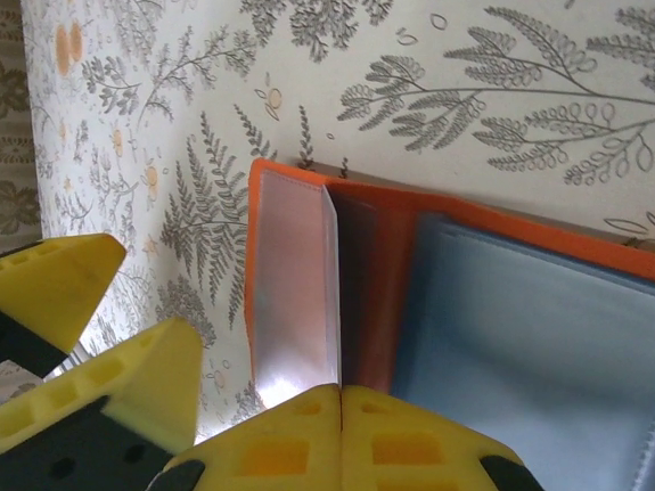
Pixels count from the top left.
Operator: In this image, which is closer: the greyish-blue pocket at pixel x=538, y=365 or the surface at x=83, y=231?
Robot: greyish-blue pocket at pixel x=538, y=365
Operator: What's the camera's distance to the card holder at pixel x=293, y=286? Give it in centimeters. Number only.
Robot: 15.3
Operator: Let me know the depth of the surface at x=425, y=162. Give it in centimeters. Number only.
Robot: 12.1
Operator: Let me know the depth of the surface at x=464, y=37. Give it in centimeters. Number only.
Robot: 10.8
